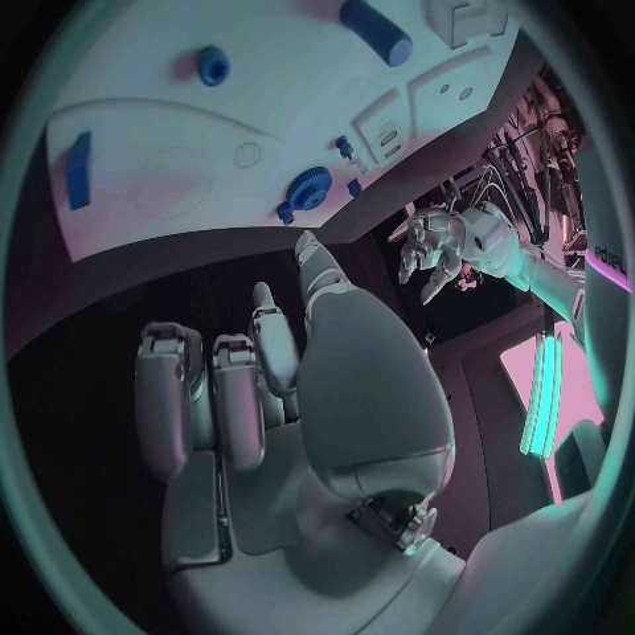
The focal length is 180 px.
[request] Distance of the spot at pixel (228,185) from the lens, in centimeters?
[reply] 13.5 cm.
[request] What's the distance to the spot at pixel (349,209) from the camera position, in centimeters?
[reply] 37.1 cm.
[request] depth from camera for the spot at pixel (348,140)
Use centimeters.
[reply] 15.7 cm.
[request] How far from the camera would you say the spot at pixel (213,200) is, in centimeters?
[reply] 13.9 cm.
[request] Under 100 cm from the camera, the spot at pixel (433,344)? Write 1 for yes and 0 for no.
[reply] 0
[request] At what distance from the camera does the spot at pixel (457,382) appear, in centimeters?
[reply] 166.2 cm.
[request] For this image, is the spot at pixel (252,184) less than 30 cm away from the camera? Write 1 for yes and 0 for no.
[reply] 1
